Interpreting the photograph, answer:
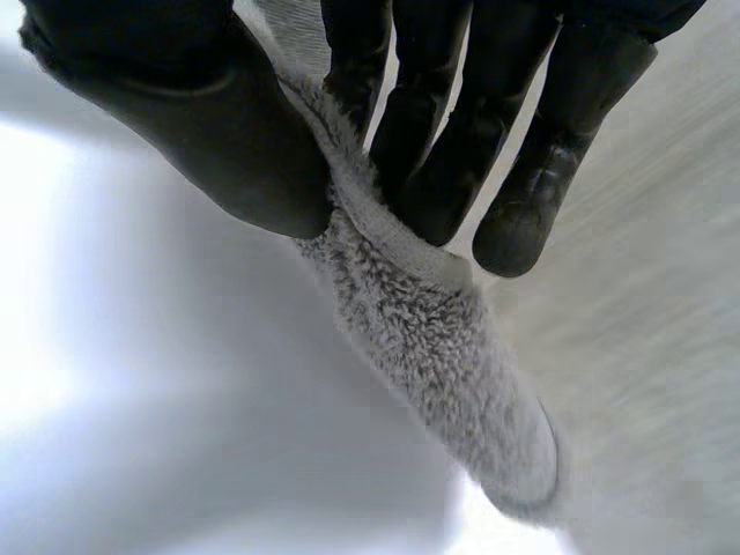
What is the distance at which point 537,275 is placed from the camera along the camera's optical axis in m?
0.614

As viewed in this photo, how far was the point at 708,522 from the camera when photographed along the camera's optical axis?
494 millimetres

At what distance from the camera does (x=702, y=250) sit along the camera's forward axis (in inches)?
20.06

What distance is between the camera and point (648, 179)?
0.545 metres

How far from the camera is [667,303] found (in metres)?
0.526

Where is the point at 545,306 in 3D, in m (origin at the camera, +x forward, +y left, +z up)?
(0.606, -0.239, -0.044)

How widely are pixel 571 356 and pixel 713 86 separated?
1.157 feet

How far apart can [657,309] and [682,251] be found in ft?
0.236

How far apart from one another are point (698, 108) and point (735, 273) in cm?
19.4

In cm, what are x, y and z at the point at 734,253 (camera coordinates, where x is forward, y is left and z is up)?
(49.3, -40.3, 2.2)

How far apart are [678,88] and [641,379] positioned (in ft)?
1.139

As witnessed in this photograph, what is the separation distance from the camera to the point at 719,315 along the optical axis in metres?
0.497

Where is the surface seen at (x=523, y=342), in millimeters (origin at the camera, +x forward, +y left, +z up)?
(620, -214, -94)

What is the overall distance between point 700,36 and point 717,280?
0.928 ft

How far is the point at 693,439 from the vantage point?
0.504 metres

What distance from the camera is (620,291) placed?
0.556m

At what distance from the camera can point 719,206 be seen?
503 mm

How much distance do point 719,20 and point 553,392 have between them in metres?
0.476
